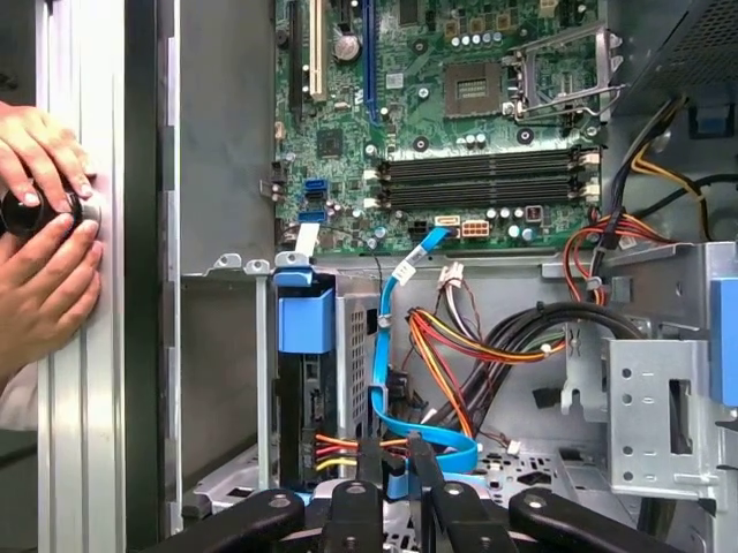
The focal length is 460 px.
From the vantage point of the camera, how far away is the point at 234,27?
1.063 ft

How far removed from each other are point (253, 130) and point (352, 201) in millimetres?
92

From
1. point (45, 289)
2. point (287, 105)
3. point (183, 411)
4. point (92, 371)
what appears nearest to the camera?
point (183, 411)

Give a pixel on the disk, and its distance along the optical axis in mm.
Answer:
(306, 328), 217 mm

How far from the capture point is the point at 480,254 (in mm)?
343

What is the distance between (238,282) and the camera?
0.32 meters

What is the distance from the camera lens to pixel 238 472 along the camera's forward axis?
257mm

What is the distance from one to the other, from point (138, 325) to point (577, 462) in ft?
0.97

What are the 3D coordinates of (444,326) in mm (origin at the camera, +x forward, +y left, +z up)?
(281, -46, -27)

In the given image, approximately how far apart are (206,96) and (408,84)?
15.0cm

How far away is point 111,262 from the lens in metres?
0.43

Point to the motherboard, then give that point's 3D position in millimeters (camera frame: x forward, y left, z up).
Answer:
(461,128), at (339, -69, 115)

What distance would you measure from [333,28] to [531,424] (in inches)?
13.54

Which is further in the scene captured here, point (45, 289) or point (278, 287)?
point (45, 289)

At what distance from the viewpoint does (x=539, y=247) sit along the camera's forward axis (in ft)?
1.07

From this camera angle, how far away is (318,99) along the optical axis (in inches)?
14.10

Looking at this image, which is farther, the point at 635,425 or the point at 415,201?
the point at 415,201

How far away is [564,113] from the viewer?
31.6 cm

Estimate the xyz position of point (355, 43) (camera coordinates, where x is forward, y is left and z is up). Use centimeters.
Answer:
(35.3, 1.1, 18.7)
